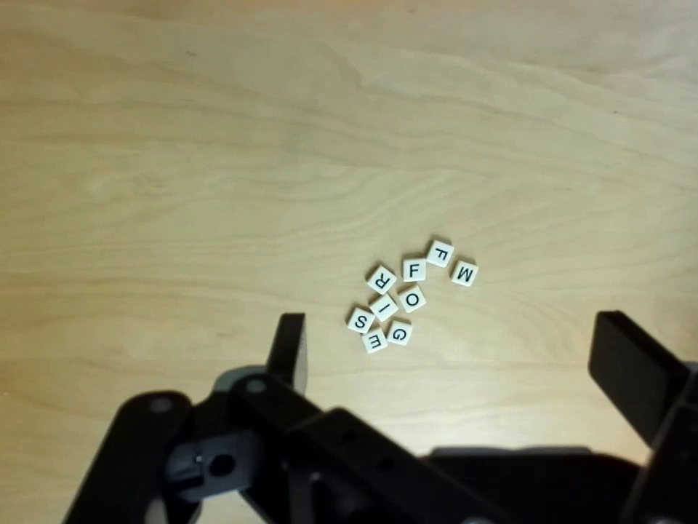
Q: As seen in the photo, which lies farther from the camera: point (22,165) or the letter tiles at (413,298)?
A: The letter tiles at (413,298).
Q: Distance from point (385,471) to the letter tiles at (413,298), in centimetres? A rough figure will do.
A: Approximately 37 cm.
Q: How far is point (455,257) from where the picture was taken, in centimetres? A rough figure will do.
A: Approximately 45 cm.
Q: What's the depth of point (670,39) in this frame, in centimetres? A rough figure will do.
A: Approximately 41 cm.
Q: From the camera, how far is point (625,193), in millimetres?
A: Approximately 448 mm.
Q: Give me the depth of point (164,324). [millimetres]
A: Approximately 427 mm.
